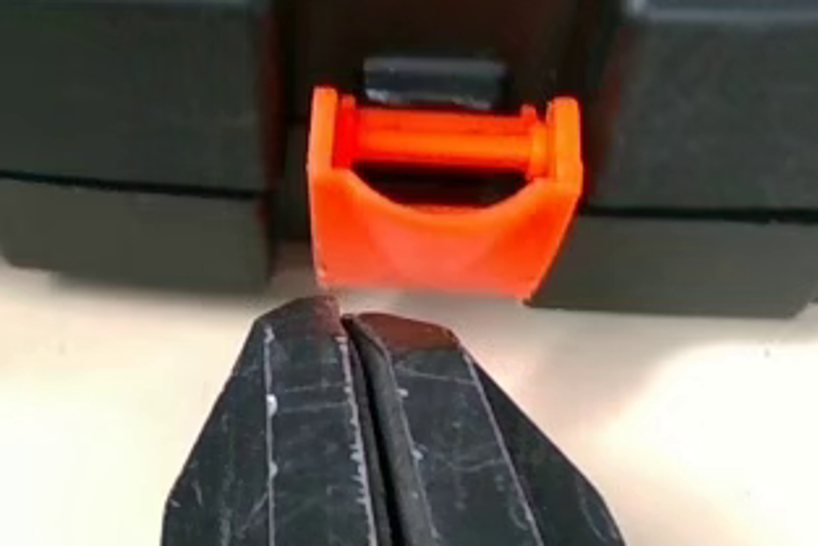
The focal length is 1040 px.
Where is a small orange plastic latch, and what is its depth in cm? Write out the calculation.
Pixel: (375, 239)
Edge pixels: (310, 188), (579, 200)
Span in pixels = sqrt((579 - 310)^2 + (200 - 188)^2) = 269 px
True span ≈ 2.7 cm
Distance from the camera = focal length * true span / span in pixels = 1040 * 2.7 / 269 = 10.4 cm
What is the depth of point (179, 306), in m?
0.147
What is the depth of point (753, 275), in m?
0.126
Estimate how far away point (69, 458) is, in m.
0.134
